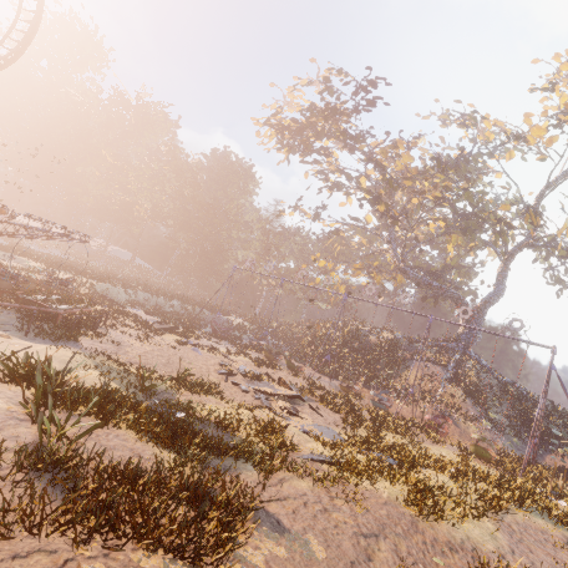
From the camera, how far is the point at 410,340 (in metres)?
36.2

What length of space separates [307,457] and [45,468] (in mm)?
6902

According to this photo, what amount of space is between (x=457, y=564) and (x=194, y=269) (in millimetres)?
54363

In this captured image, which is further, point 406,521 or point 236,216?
point 236,216

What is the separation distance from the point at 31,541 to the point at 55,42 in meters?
85.8

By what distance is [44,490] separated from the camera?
18.2 ft

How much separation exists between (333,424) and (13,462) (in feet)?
43.0

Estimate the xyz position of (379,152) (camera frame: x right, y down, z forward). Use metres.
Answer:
(8.10, -11.43, 34.07)

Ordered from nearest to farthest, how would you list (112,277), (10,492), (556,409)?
1. (10,492)
2. (556,409)
3. (112,277)

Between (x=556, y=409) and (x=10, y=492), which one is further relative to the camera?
(x=556, y=409)

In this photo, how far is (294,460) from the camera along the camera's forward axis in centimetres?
1053

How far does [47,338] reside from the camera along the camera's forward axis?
47.3 feet

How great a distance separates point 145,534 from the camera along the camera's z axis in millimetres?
5695

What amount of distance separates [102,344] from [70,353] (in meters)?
2.66

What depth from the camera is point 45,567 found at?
478 centimetres

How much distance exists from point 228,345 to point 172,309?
12247 millimetres

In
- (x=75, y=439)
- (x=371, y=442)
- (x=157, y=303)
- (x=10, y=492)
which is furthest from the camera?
(x=157, y=303)

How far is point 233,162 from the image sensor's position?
74.0m

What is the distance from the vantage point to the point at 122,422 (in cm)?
924

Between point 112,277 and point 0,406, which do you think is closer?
point 0,406

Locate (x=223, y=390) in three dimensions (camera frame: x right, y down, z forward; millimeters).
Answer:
(-2524, 4255, 16568)

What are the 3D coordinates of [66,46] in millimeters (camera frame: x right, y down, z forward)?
(-39557, -43148, 65906)

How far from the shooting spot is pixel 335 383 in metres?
29.6
